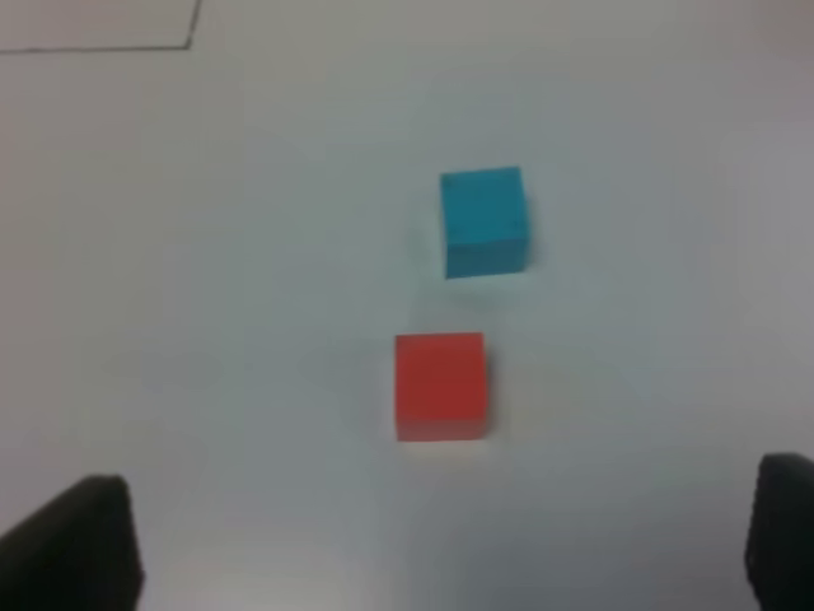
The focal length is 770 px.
**Question:** Wider than 0.7 inches? I mean the cyan-blue cube.
**Answer:** yes

**Question:** Depth to the cyan-blue cube, please. I need it in inches.
**Answer:** Its depth is about 14.6 inches.

